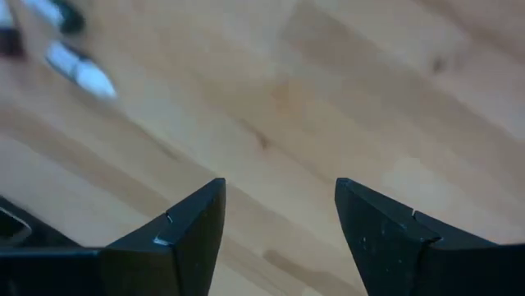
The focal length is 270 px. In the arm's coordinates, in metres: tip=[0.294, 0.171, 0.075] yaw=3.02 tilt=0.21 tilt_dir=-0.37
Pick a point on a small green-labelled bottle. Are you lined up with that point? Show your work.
Small green-labelled bottle: pixel (62, 17)
Going straight down, the gripper lands at: (301, 138)
Gap right in the image ≈ -0.170 m
Gap up in the image ≈ 0.081 m
Image right, in the arm's axes = (cos(yaw), sin(yaw)) = (cos(3.02), sin(3.02)) = (-0.993, 0.121)
Image up, in the arm's axes = (-sin(yaw), cos(yaw)) = (-0.121, -0.993)
Move = gap right · image right + gap up · image up = -0.170 · (-0.993, 0.121) + 0.081 · (-0.121, -0.993) = (0.159, -0.101) m
New position = tip + move = (0.294, 0.171) + (0.159, -0.101) = (0.453, 0.070) m
Length of the move = √(0.159² + (-0.101)²) = 0.188 m
Lined up (within 0.02 m)? 0.188 ≥ 0.02, so no
